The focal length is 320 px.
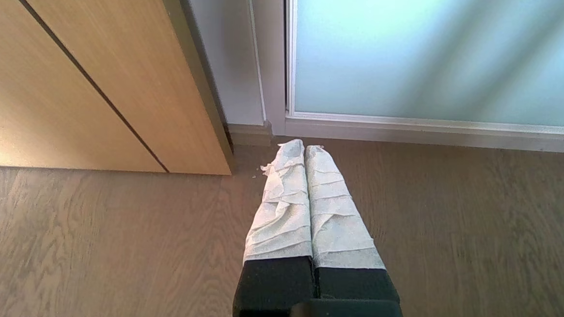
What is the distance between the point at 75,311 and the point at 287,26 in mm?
714

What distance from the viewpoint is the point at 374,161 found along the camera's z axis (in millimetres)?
797

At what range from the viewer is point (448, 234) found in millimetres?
715

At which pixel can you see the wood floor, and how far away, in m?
(82, 238), 0.704 m

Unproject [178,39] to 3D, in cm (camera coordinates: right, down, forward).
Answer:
(-12.3, -14.1, 37.0)

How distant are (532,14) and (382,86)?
251 mm

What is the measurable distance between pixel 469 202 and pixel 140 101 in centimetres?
73.7

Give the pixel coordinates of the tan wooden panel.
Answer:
(105,73)

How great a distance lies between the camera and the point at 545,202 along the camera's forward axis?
29.48 inches

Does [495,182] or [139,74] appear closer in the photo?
[139,74]

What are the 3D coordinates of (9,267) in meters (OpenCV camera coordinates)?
(-0.622, 0.250, 0.687)

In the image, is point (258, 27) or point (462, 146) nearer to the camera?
point (258, 27)

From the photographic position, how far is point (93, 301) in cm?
65.0

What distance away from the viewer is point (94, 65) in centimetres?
41.4

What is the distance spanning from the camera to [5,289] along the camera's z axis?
66.9 centimetres

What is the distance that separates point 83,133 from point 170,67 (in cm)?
29.8

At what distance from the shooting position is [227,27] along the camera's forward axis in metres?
0.499

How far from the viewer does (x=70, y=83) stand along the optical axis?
1.466 feet

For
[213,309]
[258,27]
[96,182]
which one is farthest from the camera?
[96,182]
